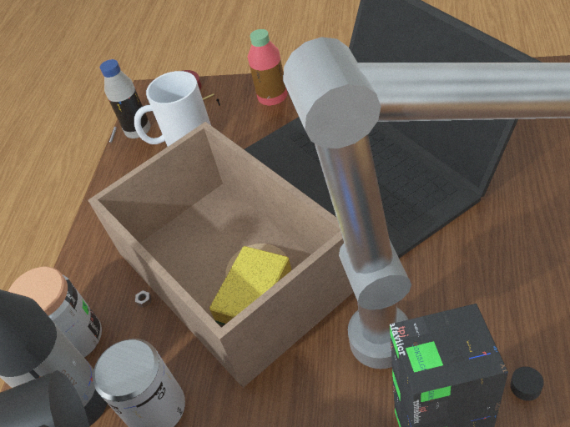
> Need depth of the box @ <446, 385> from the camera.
about 20.1 inches
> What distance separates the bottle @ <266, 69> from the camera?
about 40.6 inches
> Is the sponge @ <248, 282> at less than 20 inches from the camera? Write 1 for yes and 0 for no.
0
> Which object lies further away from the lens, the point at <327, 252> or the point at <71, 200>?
the point at <71, 200>
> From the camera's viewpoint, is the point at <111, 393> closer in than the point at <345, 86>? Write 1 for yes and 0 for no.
0
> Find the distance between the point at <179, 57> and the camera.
about 103.3 inches
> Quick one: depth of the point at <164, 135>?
about 40.0 inches
